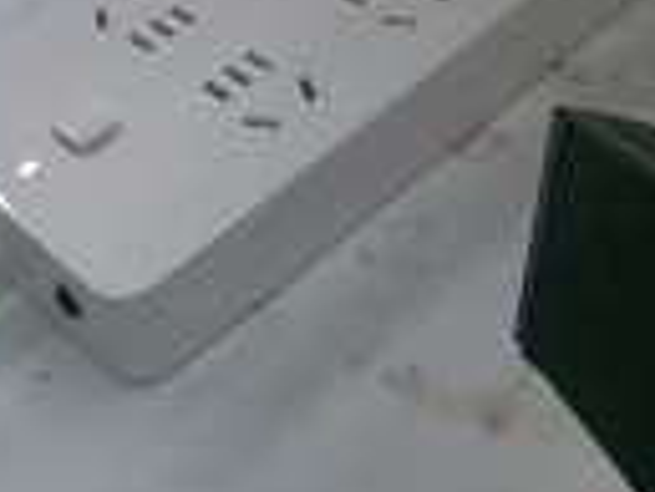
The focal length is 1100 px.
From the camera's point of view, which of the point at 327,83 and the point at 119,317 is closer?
the point at 119,317

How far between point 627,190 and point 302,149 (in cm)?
13.3

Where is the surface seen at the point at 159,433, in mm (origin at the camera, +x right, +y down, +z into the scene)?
(-33, 37, 222)

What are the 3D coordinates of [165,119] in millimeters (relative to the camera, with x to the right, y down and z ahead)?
(-35, -27, 236)

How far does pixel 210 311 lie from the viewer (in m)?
0.23

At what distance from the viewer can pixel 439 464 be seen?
0.718ft

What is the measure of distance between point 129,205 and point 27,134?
3.3cm

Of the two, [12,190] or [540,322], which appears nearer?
[540,322]

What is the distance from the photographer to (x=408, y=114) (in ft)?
0.81

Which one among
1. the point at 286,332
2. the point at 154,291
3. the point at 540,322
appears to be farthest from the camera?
the point at 286,332

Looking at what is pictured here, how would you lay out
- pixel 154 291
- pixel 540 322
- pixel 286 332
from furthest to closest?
pixel 286 332, pixel 154 291, pixel 540 322

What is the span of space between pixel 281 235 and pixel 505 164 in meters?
0.06

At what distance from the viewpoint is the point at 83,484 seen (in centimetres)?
21.3

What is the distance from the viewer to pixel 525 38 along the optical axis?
0.876 feet

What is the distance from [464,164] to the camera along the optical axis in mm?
266

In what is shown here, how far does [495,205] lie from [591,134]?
6.02 inches

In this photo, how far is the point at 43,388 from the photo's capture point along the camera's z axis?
0.23 meters

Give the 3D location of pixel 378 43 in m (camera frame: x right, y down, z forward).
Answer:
(0.010, -0.045, 0.250)

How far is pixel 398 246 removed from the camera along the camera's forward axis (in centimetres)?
25.2

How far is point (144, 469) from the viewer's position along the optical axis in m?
0.22

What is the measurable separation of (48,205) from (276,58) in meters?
0.06

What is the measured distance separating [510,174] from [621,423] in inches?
6.47
